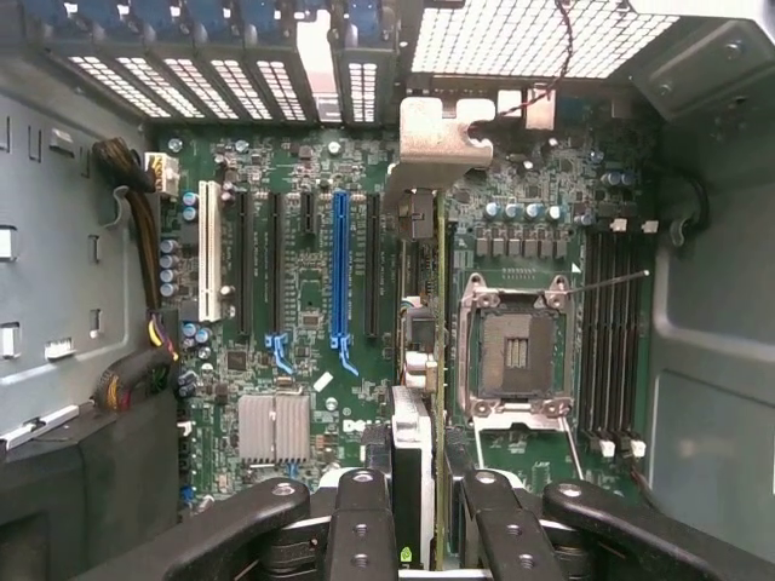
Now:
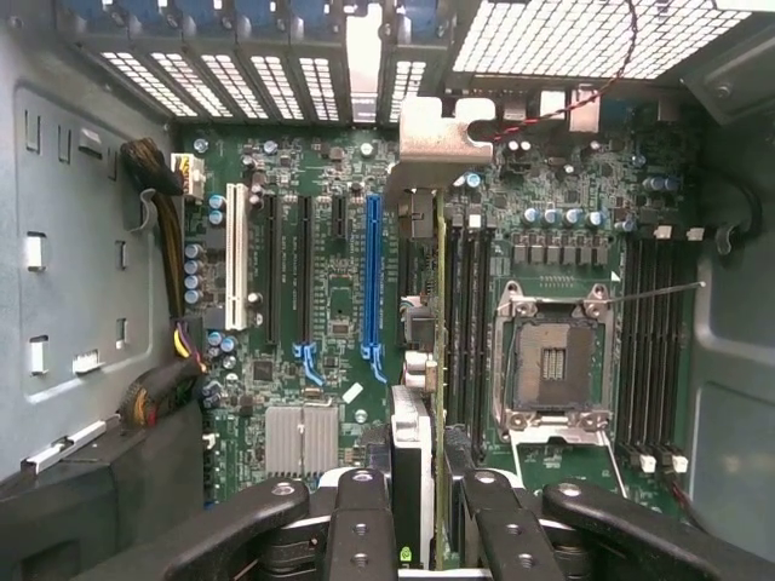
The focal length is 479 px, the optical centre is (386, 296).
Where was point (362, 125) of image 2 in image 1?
[330, 124]
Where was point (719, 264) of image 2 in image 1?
[675, 255]
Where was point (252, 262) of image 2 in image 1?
[225, 256]
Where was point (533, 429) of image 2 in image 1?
[497, 415]
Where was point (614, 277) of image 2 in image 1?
[575, 269]
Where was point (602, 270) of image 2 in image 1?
[563, 262]
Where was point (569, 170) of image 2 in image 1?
[528, 166]
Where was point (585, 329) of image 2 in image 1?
[547, 319]
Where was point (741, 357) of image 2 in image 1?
[693, 344]
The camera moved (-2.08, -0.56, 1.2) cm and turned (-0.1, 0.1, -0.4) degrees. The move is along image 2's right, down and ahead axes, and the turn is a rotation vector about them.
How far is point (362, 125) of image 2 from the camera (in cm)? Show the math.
Match in image 1: (330, 124)
Lens distortion: small
Corrected for the turn = (330, 124) rotated by (0.1, -0.1, 0.4) degrees = (330, 123)
Shift in x = 330 - 362 = -32 px
Pixels from centre = 330 - 386 = -56 px
Depth = (focal length · move right - pixels from centre · move ahead) / shift = (479 · (-2.08) - (-56) · 1.2) / (-32) = (-996.32 - (-67.2)) / (-32) = -929.12 / (-32) = 29.0 cm
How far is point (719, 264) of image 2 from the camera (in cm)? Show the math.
Match in image 1: (675, 255)
Lens distortion: small
Corrected for the turn = (675, 255) rotated by (0.1, -0.1, 0.4) degrees = (674, 256)
Shift in x = 674 - 719 = -45 px
Pixels from centre = 674 - 386 = 288 px
Depth = (focal length · move right - pixels from centre · move ahead) / shift = (479 · (-2.08) - 288 · 1.2) / (-45) = (-996.32 - 345.6) / (-45) = -1341.92 / (-45) = 29.8 cm
